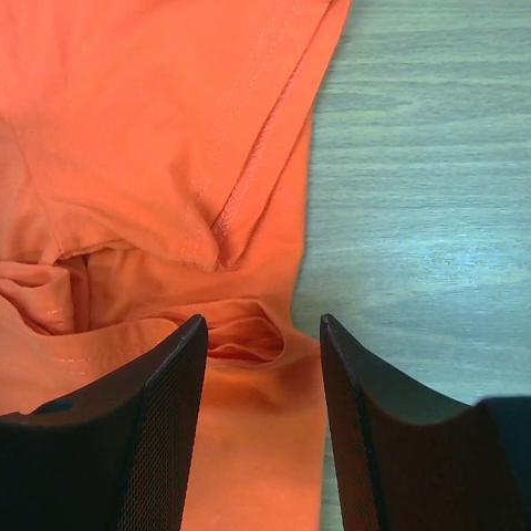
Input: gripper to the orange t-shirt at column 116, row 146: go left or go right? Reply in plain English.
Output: Left!
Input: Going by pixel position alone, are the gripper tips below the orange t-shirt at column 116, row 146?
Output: Yes.
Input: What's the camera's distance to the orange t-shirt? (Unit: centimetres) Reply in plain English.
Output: About 19.6 centimeters from the camera.
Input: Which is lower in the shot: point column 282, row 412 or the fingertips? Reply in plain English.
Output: In the shot, point column 282, row 412 appears lower than the fingertips.
